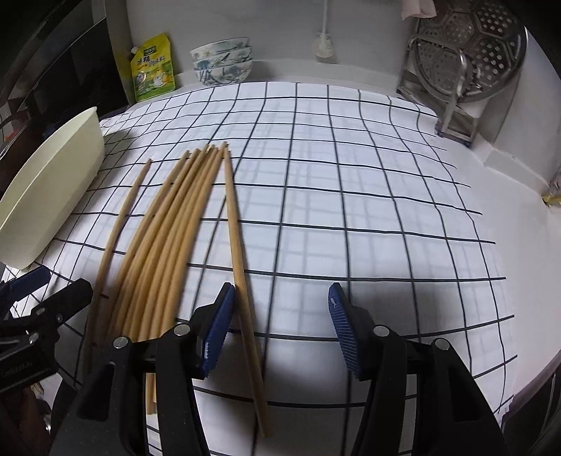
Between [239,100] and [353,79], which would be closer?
[239,100]

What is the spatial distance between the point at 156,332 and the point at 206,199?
0.361 feet

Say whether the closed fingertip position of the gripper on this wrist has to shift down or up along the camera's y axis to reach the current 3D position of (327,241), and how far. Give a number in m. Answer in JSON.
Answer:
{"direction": "up", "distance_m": 0.035}

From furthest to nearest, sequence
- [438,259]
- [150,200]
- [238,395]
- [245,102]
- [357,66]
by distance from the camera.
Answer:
[357,66], [245,102], [150,200], [438,259], [238,395]

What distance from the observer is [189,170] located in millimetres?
191

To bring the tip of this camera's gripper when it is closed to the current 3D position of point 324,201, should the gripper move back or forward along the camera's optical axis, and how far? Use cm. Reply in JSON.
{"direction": "forward", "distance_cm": 3.8}

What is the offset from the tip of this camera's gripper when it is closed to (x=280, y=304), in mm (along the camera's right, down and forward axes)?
(-2, 2, -6)

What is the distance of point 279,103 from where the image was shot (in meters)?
0.274

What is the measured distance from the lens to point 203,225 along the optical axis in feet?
0.511

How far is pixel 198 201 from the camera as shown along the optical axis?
16.5cm

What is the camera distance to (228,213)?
0.159 meters

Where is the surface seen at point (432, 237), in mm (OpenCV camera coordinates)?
(124, -2, 145)

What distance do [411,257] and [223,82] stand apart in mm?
403

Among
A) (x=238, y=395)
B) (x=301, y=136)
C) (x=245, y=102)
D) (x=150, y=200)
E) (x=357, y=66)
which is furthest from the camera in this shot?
(x=357, y=66)

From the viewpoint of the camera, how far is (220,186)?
0.178 meters

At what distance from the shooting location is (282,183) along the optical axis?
179 millimetres

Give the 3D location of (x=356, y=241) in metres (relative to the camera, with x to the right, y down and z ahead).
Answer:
(0.053, 0.001, 0.146)

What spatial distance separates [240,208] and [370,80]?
0.465 meters

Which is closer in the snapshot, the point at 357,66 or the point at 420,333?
the point at 420,333

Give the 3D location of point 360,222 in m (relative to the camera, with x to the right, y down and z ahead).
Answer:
(0.060, -0.013, 0.155)

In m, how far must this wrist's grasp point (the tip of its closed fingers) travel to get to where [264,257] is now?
0.030

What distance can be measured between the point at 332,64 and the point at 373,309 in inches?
19.56

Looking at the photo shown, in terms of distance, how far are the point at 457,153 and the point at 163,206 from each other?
386 millimetres

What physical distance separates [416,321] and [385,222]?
78mm

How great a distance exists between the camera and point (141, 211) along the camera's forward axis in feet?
0.543

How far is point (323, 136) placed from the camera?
0.732 ft

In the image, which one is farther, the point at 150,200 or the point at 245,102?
the point at 245,102
